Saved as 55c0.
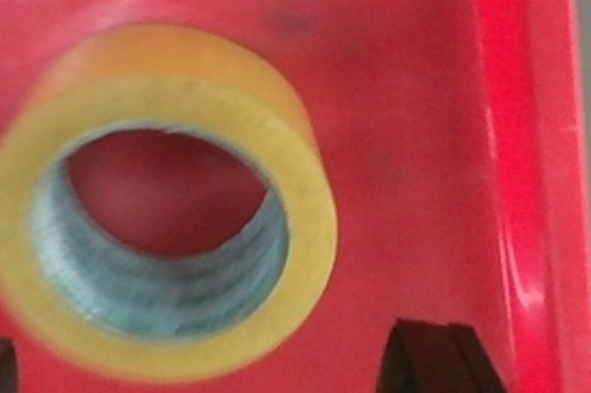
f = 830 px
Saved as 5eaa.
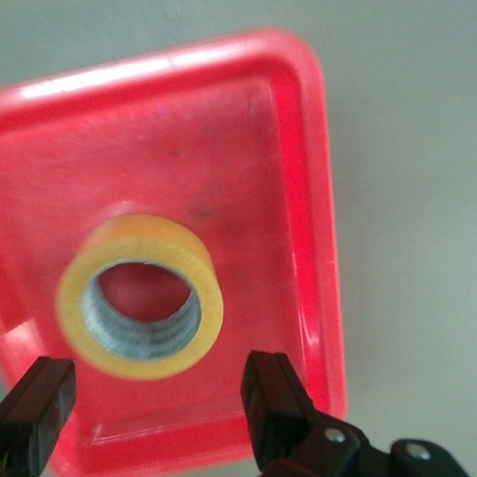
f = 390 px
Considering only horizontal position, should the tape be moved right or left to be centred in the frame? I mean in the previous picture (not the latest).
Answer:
right
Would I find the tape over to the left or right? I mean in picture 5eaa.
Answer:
left
